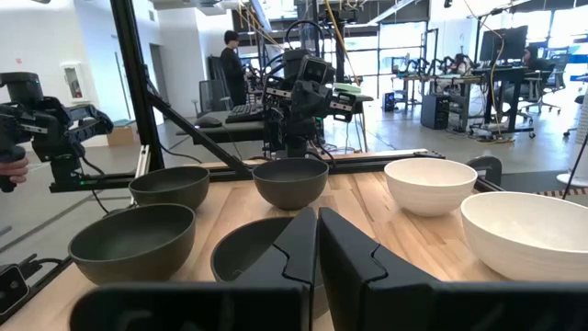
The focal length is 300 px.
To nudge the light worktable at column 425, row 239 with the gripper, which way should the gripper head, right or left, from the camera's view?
Right
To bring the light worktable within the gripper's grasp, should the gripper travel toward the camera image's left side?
No
